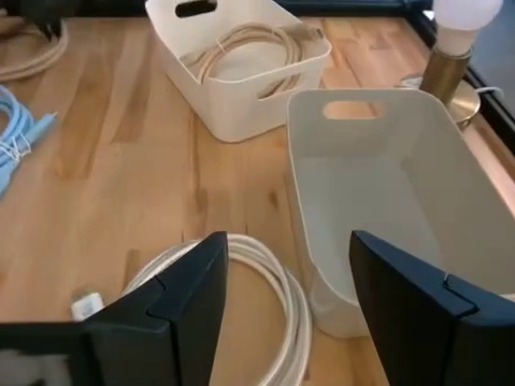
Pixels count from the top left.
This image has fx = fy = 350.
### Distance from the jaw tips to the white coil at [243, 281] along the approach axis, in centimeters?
13.7 cm

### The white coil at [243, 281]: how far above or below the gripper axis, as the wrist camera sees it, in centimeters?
Down by 10.7 cm

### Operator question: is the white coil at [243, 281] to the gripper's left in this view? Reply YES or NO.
YES

